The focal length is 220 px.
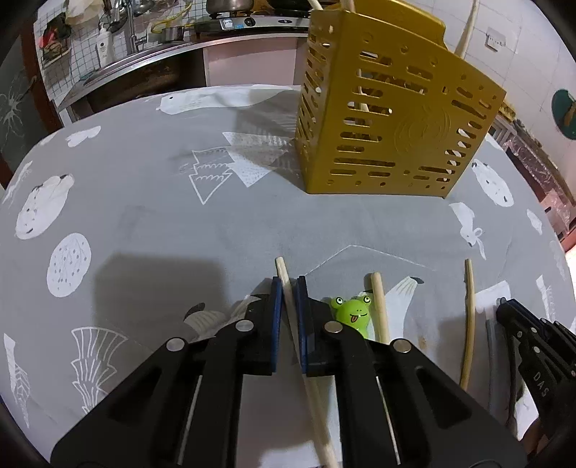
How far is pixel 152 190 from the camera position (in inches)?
6.06

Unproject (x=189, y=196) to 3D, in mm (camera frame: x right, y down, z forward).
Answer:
(-73, -25, 154)

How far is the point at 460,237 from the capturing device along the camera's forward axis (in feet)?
0.514

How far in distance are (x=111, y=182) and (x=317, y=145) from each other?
0.185 metres

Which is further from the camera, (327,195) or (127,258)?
(327,195)

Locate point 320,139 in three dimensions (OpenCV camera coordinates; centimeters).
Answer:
(2.0, -5.6, 12.9)

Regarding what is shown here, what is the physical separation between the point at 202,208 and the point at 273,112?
0.478ft

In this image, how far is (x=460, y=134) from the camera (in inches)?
4.86

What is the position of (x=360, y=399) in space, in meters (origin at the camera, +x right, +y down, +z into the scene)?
(0.018, 0.042, 0.041)

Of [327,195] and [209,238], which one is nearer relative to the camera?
[209,238]

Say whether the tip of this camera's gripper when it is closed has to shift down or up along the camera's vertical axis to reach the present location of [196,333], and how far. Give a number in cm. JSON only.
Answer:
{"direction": "down", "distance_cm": 2.2}

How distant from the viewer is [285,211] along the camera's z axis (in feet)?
0.508

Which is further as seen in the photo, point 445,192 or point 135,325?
point 445,192

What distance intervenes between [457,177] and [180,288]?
0.802 ft

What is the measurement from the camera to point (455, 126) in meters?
0.117

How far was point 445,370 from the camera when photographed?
96 millimetres

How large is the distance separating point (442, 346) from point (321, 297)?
0.093 m

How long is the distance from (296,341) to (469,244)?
0.174 m

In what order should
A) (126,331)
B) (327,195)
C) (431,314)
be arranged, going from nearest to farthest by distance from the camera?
(126,331)
(431,314)
(327,195)

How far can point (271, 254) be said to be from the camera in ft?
0.447

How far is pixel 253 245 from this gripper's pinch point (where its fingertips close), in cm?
3.4

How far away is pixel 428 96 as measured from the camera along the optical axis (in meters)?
0.099

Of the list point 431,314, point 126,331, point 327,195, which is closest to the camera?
point 126,331

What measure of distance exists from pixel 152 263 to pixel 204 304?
0.046m

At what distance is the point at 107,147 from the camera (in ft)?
0.600

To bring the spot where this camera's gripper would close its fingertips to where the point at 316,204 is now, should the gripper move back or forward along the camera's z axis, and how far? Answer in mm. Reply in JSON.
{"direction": "forward", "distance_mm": 30}

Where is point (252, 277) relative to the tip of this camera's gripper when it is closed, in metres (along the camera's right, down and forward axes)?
(-0.021, -0.007, -0.003)
